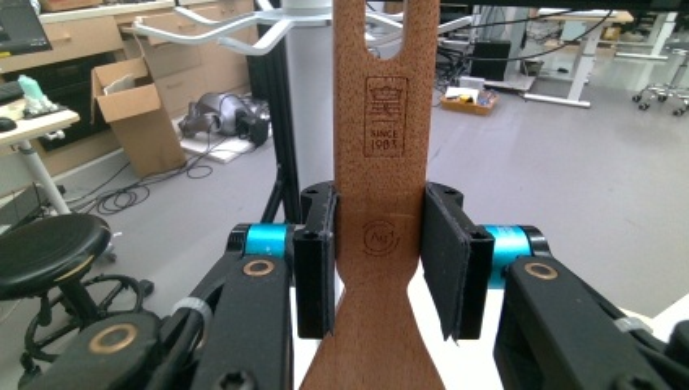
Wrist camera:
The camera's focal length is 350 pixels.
point-to-point distance the point at (182, 225)–the wooden spatula at (379, 202): 180 centimeters.
the wooden spatula at (379, 202) z-depth: 10 centimeters.
the point at (52, 273) depth: 88 centimeters.
the point at (359, 125) depth (from camera): 9 centimeters.
the point at (182, 225) depth value: 171 centimeters.
the point at (540, 104) vs the point at (270, 164) nearer camera: The point at (270, 164).
